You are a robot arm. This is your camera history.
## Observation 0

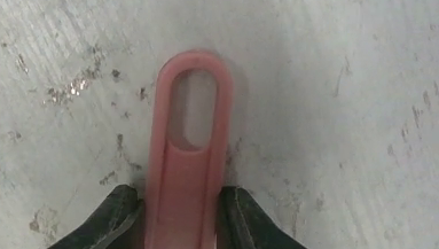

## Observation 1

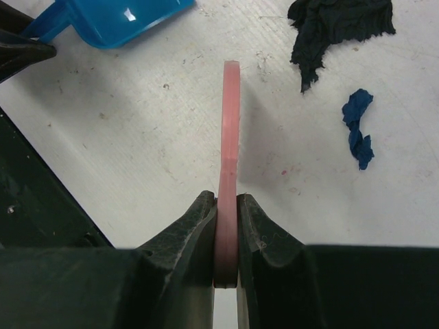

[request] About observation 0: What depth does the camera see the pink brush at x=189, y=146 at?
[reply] 14.7 centimetres, roughly.
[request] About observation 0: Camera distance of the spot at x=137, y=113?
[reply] 14.6 centimetres.
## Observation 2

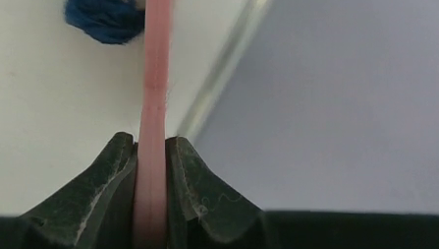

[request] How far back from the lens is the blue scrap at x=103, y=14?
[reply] It's roughly 22.2 centimetres from the lens.
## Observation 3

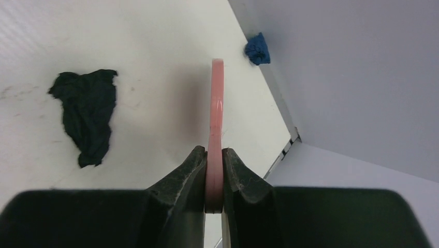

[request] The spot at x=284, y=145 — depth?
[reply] Depth: 43.3 centimetres.
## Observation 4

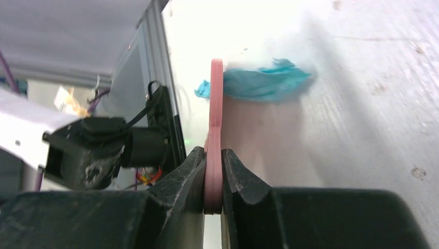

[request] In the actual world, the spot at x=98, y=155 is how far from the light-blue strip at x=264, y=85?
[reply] Somewhere around 20.3 centimetres.
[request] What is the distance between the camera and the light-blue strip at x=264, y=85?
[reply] It's 21.8 centimetres away.
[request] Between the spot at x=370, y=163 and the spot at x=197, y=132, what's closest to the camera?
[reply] Closer: the spot at x=370, y=163
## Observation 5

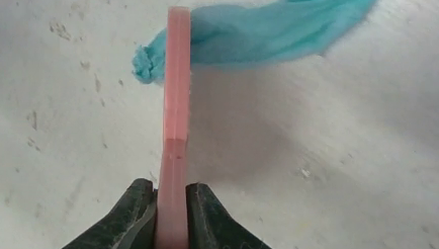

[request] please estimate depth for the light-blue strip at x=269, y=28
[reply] Close to 25.5 centimetres.
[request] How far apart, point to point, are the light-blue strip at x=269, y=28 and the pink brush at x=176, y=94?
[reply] Straight line: 11.7 centimetres.
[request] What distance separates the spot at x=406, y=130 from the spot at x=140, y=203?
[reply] Straight line: 17.7 centimetres.
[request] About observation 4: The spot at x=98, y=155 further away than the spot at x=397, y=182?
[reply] yes
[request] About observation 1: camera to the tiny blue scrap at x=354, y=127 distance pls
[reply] The tiny blue scrap at x=354, y=127 sits about 26.6 centimetres away.
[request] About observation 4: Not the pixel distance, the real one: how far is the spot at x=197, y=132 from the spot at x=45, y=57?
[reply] My estimate is 45.5 centimetres.
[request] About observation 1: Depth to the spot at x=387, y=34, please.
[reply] It's about 25.3 centimetres away.
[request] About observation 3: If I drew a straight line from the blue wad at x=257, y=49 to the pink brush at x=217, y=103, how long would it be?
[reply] It comes to 20.0 centimetres.
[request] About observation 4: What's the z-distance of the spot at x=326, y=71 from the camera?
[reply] The camera is 18.5 centimetres from the spot at x=326, y=71.
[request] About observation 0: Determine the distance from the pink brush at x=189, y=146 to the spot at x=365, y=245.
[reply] Estimated: 6.5 centimetres.
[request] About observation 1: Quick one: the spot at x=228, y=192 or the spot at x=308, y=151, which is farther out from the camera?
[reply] The farther one is the spot at x=308, y=151.
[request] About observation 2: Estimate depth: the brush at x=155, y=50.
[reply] I'd estimate 13.9 centimetres.
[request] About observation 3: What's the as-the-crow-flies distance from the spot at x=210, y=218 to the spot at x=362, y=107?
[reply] Estimated: 27.4 centimetres.
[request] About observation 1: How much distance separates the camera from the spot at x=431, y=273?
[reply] The camera is 3.0 centimetres from the spot at x=431, y=273.
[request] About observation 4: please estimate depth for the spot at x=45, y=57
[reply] Close to 51.5 centimetres.
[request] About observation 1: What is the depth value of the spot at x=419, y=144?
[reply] I'd estimate 26.3 centimetres.
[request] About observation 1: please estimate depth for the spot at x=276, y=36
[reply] I'd estimate 27.5 centimetres.
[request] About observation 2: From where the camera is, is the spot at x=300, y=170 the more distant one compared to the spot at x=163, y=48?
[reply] yes
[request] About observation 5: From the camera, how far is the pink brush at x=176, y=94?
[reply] Maybe 15.6 centimetres.
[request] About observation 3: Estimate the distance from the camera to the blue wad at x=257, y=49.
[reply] 31.6 centimetres.
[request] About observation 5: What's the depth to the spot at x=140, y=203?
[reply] 11.1 centimetres, roughly.
